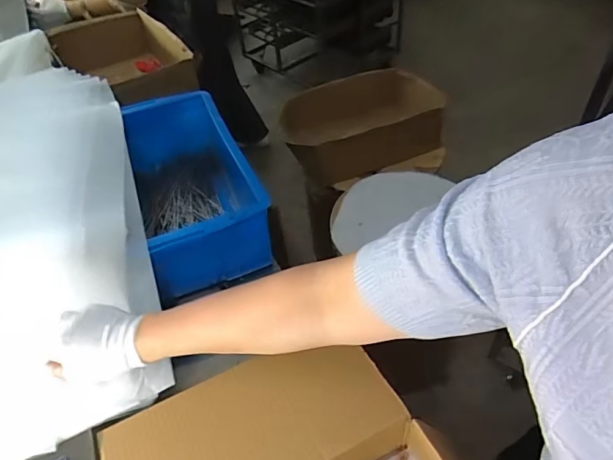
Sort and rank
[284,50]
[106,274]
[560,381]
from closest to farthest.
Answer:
[560,381], [106,274], [284,50]

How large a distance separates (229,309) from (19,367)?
10.20 inches

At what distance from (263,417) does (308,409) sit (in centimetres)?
4.7

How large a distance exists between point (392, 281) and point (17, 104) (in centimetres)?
59.1

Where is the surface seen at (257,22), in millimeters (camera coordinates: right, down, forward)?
(-288, -1213, 2673)

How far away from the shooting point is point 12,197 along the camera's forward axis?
564mm

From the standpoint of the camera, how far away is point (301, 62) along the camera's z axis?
2711 mm

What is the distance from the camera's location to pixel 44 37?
1.16 metres

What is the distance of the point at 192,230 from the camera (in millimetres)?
663

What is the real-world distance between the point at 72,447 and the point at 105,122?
1.288 feet

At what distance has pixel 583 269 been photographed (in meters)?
0.22

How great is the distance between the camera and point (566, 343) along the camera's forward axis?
0.757 ft

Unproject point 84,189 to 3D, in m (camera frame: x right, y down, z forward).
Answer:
(-0.279, -0.051, 0.573)

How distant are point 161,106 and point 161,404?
61.4 cm

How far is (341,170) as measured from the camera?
1.35 meters

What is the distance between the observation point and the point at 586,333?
22.5cm

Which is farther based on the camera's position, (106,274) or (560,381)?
(106,274)

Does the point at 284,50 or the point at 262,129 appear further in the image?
the point at 284,50

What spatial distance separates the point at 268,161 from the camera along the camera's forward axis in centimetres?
228.6

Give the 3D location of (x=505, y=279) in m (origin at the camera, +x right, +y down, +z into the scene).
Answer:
(0.113, 0.028, 0.258)

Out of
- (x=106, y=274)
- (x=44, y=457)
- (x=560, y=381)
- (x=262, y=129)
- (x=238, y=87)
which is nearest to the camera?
(x=560, y=381)

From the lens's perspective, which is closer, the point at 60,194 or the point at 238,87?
the point at 60,194

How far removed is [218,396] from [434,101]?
138.2 cm
